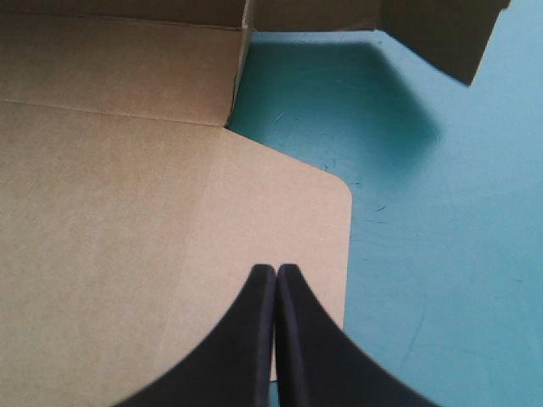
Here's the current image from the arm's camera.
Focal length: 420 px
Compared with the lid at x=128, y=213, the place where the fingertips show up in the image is lower.
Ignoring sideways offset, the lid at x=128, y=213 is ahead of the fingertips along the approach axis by 14.2 centimetres.
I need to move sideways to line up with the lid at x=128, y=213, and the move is 9.3 centimetres left.
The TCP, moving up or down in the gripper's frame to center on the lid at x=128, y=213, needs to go 4.0 centimetres down.
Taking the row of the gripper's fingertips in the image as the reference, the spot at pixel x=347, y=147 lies above it.
